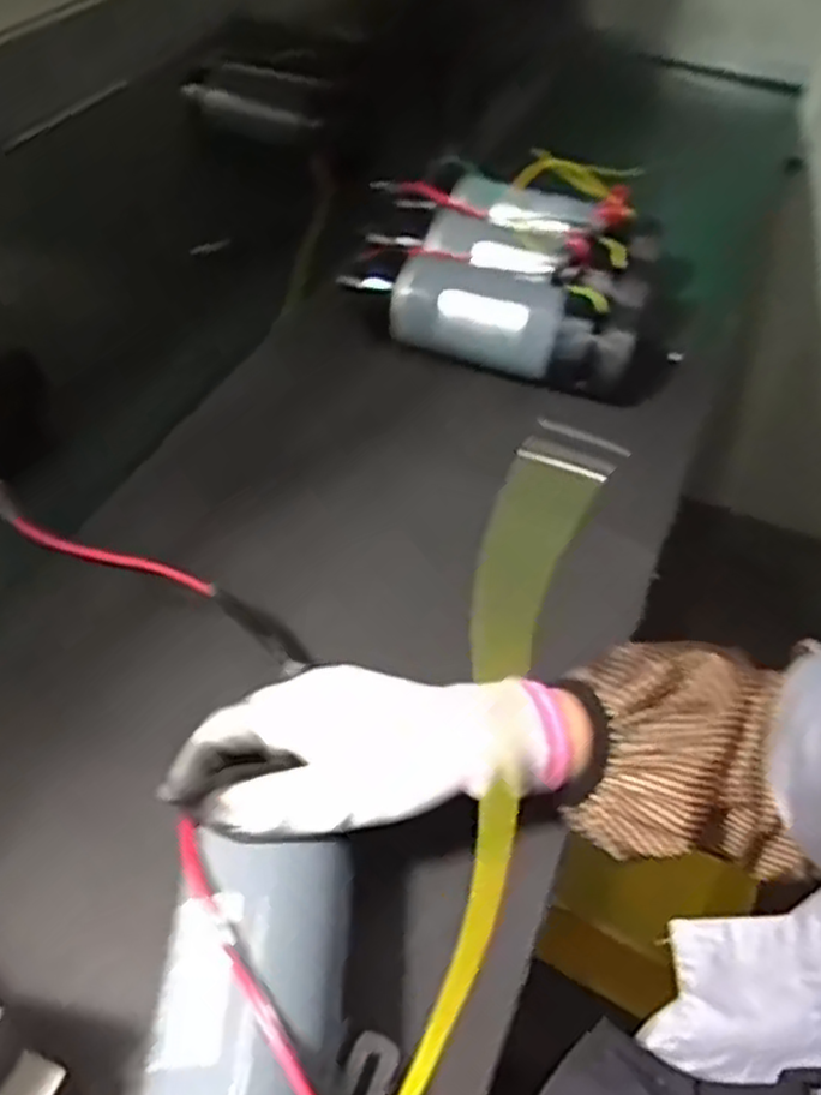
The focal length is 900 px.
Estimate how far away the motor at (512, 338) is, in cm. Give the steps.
Edge pixels: (388, 320), (666, 347)
True span ≈ 21.4 cm
Apparent span = √((666 − 388)² + (347 − 320)²) = 279 px
Depth = focal length × true span / apparent span = 900 × 21.4 / 279 = 69.0 cm
